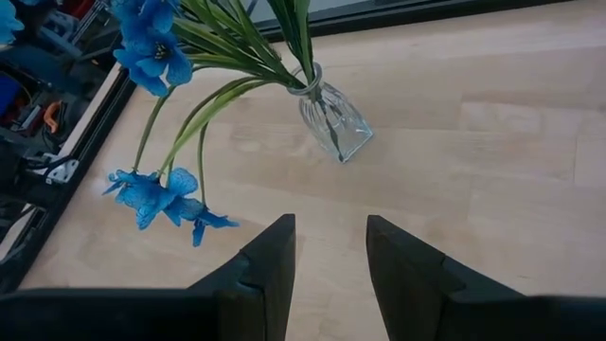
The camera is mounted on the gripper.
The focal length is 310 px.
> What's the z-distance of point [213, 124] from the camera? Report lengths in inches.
19.7 in
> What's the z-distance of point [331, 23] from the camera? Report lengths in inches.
17.7 in
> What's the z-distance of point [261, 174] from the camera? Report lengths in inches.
16.0 in
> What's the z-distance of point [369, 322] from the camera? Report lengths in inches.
10.7 in
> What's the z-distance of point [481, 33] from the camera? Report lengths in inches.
13.5 in
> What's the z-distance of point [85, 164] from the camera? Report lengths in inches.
25.0 in
